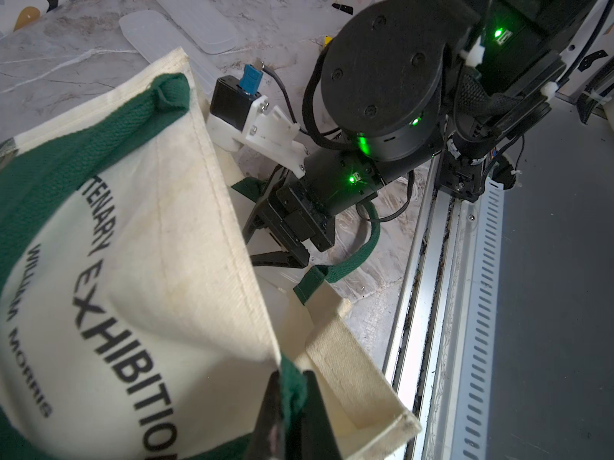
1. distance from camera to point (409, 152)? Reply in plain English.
159 mm from the camera.
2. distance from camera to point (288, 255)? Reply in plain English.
236 mm from the camera.
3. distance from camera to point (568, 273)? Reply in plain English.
415 mm from the camera.
